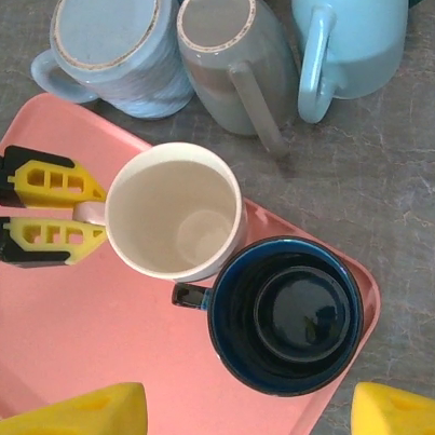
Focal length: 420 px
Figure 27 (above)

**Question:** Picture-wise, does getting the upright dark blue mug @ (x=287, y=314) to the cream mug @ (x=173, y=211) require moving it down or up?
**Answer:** Up

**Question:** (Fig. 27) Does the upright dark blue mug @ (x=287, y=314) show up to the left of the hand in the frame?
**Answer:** No

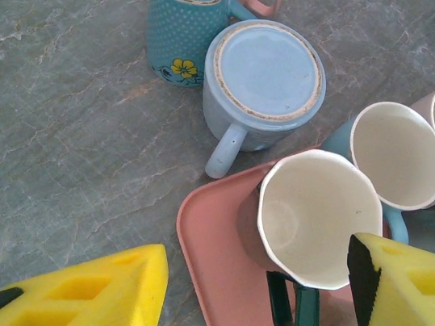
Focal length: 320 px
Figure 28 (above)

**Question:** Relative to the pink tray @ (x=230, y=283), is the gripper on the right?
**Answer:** Yes

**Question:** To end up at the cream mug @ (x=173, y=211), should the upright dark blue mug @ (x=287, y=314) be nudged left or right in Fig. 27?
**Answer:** Left

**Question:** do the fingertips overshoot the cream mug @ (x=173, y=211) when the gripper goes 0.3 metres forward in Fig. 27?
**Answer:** Yes

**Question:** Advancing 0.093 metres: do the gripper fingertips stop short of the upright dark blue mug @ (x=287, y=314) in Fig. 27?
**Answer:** Yes

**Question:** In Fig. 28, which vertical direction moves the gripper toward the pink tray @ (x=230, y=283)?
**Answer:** Down

